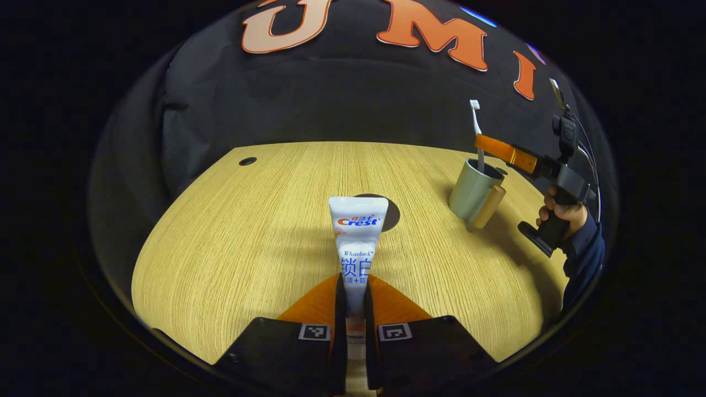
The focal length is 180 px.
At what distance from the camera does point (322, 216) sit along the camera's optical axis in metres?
0.303

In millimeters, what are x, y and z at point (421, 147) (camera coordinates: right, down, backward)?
(252, -236, -581)

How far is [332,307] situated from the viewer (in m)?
0.094

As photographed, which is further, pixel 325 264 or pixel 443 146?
pixel 443 146

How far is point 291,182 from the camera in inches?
15.17

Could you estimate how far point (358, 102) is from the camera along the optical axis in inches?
17.73

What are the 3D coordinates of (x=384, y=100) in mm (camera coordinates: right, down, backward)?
(97, -358, -445)

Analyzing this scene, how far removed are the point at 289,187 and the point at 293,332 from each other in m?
0.348

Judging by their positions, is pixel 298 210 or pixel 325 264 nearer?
pixel 325 264

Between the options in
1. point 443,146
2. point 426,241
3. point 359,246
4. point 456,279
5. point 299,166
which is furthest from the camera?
point 443,146

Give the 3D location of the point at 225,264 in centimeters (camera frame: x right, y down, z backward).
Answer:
(-19.5, 10.6, -20.4)

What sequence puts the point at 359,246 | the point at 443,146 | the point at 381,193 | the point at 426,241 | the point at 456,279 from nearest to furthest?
the point at 359,246 → the point at 456,279 → the point at 426,241 → the point at 381,193 → the point at 443,146

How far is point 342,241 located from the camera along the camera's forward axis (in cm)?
13.0

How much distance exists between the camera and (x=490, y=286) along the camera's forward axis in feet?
0.605

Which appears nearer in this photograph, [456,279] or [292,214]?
[456,279]

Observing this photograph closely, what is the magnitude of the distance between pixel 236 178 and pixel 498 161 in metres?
1.039

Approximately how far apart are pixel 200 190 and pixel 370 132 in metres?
0.567

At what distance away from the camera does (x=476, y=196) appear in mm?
258

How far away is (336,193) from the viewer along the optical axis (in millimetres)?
357

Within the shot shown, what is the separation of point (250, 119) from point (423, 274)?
2.199ft

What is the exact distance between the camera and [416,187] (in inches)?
15.47

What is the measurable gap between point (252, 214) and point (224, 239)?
0.080 metres

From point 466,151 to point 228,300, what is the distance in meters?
0.856
